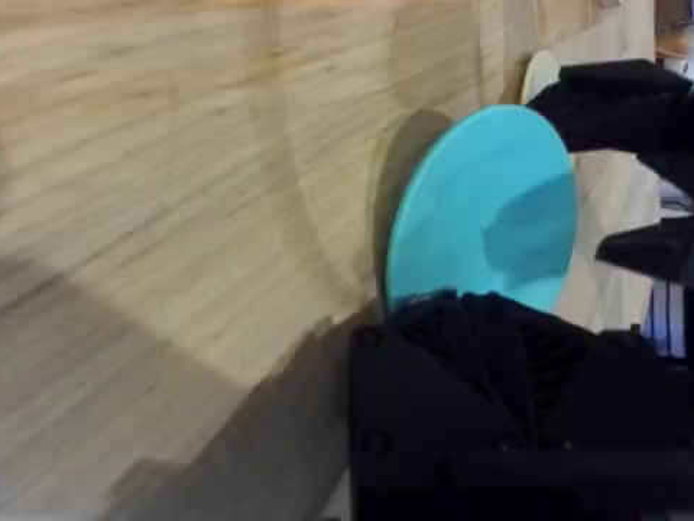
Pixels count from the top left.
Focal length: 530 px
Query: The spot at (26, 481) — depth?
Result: around 92 millimeters
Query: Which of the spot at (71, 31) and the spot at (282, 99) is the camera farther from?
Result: the spot at (282, 99)
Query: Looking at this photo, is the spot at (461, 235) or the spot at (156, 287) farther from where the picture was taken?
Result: the spot at (461, 235)
